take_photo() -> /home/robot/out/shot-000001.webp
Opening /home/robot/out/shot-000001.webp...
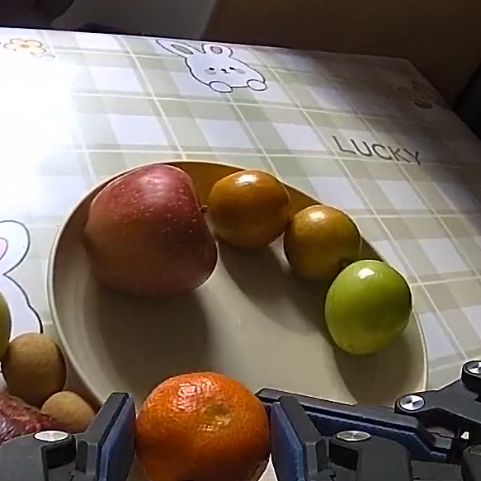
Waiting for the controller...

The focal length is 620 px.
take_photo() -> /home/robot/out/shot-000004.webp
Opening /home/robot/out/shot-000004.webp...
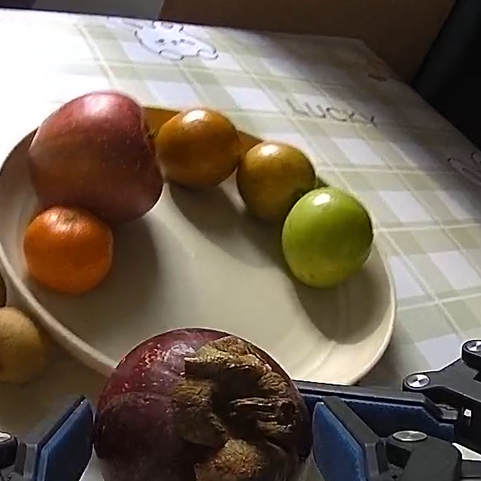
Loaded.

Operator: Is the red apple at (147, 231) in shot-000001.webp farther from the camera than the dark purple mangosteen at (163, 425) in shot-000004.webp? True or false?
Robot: True.
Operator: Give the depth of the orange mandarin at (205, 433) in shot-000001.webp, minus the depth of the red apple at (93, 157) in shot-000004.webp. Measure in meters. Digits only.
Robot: -0.114
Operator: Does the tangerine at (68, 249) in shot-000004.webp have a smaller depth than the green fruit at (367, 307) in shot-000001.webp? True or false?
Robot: True.
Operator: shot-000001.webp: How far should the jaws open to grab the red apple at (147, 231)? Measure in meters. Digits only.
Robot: 0.056
